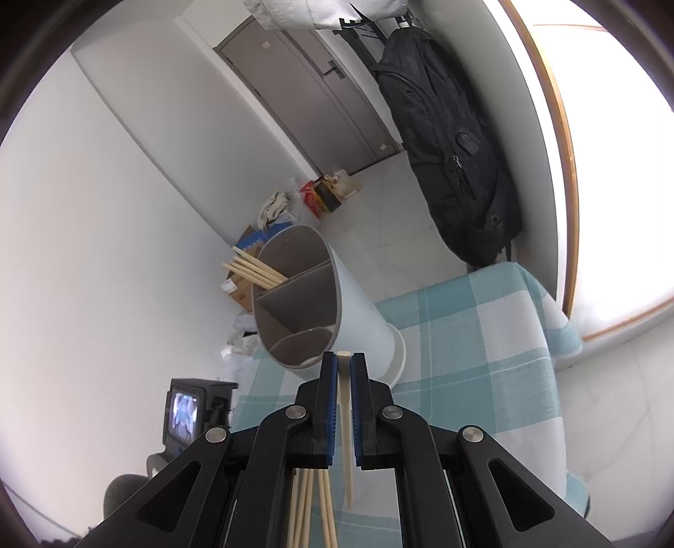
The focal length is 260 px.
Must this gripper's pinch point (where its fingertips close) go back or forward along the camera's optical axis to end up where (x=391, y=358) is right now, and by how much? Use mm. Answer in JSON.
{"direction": "forward", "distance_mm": 129}

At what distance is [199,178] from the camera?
1279 mm

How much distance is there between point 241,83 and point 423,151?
2477mm

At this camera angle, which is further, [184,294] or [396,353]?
[184,294]

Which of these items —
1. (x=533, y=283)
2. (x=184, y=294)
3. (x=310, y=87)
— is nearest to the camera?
(x=533, y=283)

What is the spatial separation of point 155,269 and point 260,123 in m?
1.78

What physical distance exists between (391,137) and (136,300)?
2.32 metres

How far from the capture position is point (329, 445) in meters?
0.07

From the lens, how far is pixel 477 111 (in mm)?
276

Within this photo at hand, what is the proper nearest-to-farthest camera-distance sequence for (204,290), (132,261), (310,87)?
(132,261) < (204,290) < (310,87)

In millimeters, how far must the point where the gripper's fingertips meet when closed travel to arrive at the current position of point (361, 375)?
33

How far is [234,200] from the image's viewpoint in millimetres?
1514

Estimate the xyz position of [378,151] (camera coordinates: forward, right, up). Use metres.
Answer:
(2.205, 0.316, 1.337)

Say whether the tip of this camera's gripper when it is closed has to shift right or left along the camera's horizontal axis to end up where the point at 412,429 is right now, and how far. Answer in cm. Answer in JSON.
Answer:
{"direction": "right", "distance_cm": 1.8}

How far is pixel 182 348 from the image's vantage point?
3.189 ft

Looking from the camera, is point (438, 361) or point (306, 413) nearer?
point (306, 413)

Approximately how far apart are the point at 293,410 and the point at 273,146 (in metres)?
2.48

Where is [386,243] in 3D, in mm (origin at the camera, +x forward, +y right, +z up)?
(1250, 202, 242)

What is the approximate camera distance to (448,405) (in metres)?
0.21

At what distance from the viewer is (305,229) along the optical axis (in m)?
0.24

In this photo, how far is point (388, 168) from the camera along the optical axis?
6.487ft

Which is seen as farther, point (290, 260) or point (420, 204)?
point (420, 204)

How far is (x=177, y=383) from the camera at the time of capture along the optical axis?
20.5 centimetres

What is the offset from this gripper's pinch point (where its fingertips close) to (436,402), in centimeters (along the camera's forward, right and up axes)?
(9.6, 8.7, -7.0)

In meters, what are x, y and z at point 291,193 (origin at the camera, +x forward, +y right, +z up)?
(1.550, -0.339, 0.632)

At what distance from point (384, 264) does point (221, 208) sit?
103.8cm

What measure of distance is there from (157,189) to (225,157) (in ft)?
2.17
